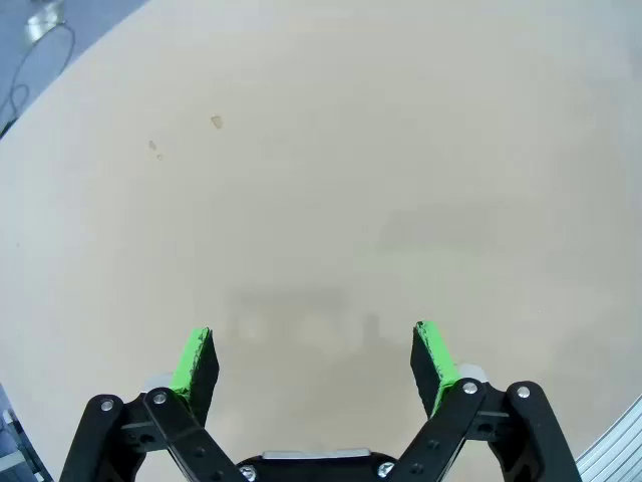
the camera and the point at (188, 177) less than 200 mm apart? No
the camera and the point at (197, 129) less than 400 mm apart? Yes
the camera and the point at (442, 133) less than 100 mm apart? No
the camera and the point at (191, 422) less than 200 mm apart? Yes
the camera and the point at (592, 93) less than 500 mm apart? Yes
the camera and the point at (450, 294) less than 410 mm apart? Yes
